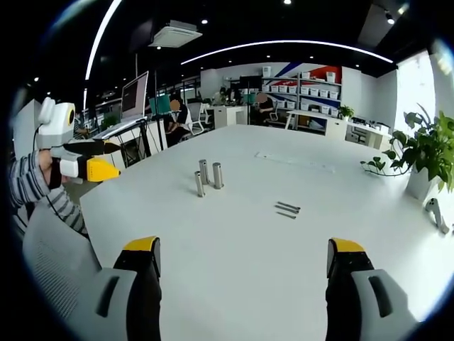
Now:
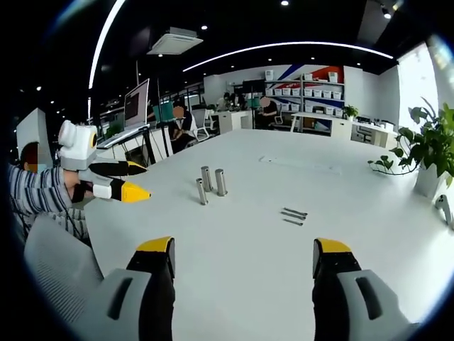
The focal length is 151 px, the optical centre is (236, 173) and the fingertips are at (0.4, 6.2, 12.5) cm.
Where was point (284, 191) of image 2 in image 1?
[278, 187]
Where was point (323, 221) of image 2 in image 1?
[316, 217]
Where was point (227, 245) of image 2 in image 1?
[223, 237]
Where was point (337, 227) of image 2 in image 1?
[329, 223]
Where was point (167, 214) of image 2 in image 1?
[164, 206]
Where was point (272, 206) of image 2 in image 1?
[267, 201]
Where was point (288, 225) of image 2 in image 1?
[282, 219]
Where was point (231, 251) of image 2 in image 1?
[228, 242]
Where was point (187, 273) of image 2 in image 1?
[182, 268]
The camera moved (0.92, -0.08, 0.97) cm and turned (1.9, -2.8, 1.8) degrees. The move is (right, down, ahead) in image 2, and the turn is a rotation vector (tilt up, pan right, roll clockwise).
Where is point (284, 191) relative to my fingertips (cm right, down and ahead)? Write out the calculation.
Same point in image 1: (278, 187)
Lens distortion: small
With the camera's turn undone = (278, 187) rotated by (-1.9, 2.8, -1.8) degrees = (287, 191)
Parallax in x = 287 - 284 = 3 px, too small to triangulate
Depth by eye ≈ 35.9 cm
Right of the camera ≈ 11.8 cm
Down from the camera ≈ 4.4 cm
From the fingertips = (right, down, depth) - fingertips = (11.8, 4.4, 35.9) - (0.4, 6.2, 12.5) = (11.4, -1.8, 23.4) cm
If I closed now, would that point be between the fingertips? no
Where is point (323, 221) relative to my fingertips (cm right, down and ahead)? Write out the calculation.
Same point in image 1: (316, 217)
Lens distortion: too large to triangulate
Depth by eye ≈ 25.0 cm
Right of the camera ≈ 17.0 cm
Down from the camera ≈ 9.3 cm
From the fingertips = (right, down, depth) - fingertips = (17.0, 9.3, 25.0) - (0.4, 6.2, 12.5) = (16.6, 3.1, 12.5) cm
If I closed now, would that point be between the fingertips? no
